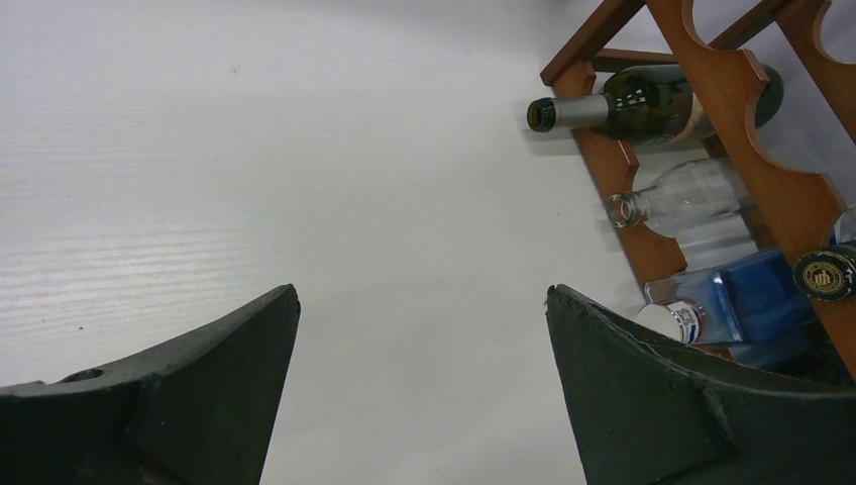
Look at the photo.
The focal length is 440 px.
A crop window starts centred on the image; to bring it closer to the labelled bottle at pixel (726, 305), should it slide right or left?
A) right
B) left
A
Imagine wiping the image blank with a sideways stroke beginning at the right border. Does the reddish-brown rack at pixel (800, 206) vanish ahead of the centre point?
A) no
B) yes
B
